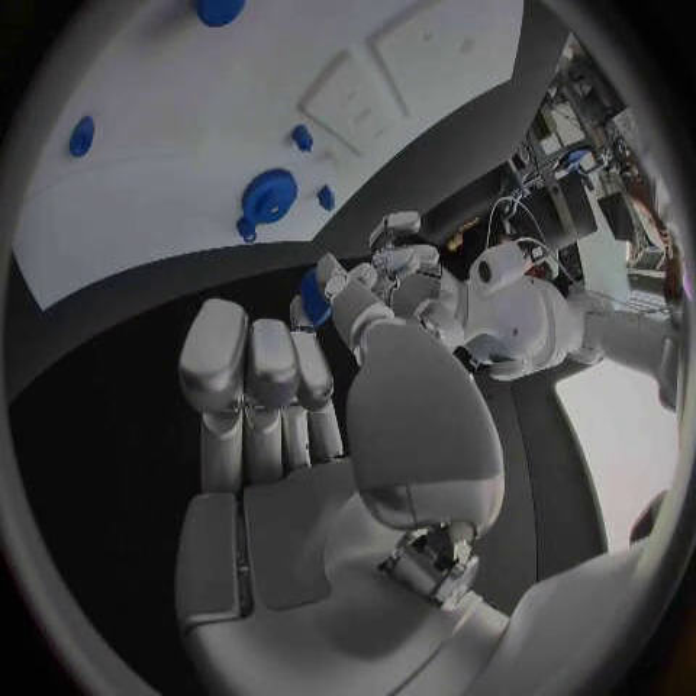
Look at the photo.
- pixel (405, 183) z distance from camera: 32.1cm
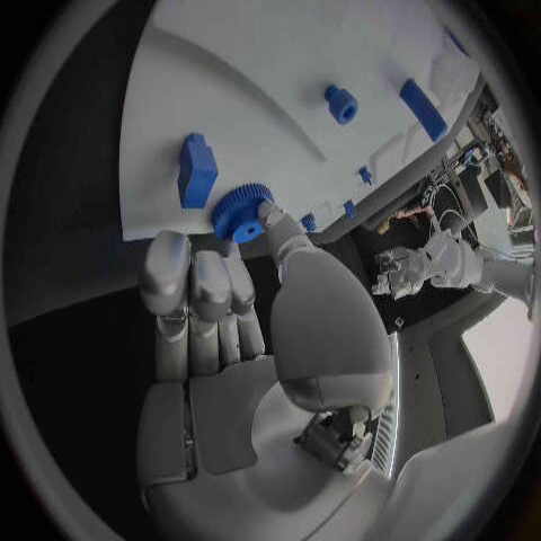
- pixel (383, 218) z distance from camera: 114.4cm
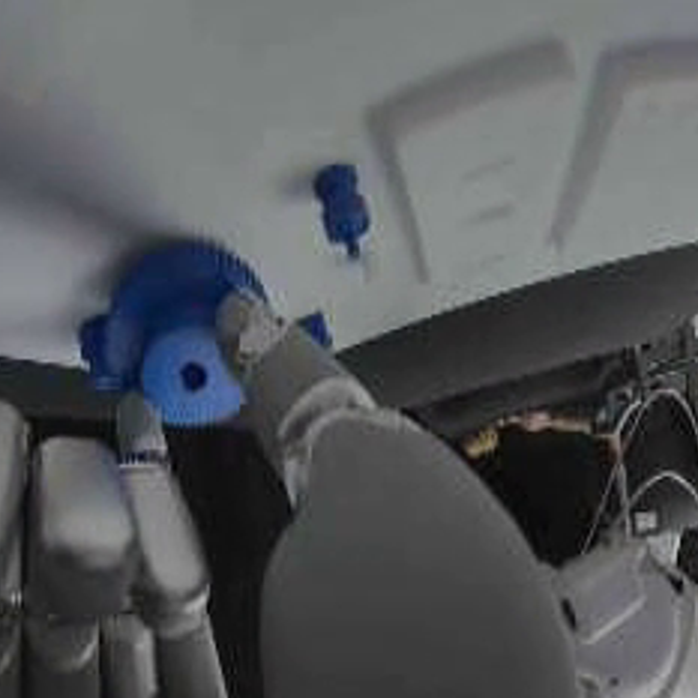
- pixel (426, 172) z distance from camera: 12.0cm
